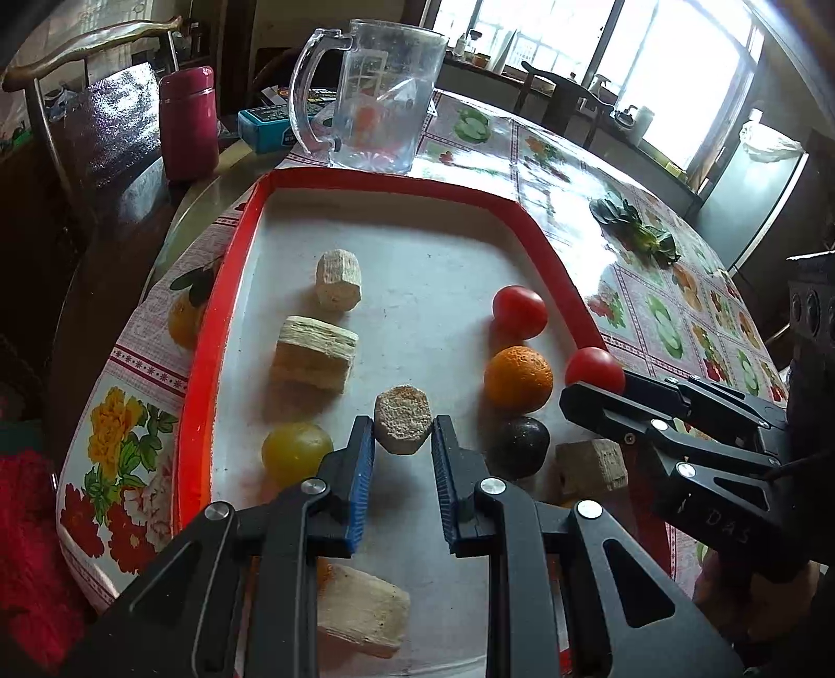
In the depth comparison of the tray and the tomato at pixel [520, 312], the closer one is the tomato.
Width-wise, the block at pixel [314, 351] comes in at 3 centimetres.
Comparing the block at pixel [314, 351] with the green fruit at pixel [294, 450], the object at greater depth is the block.
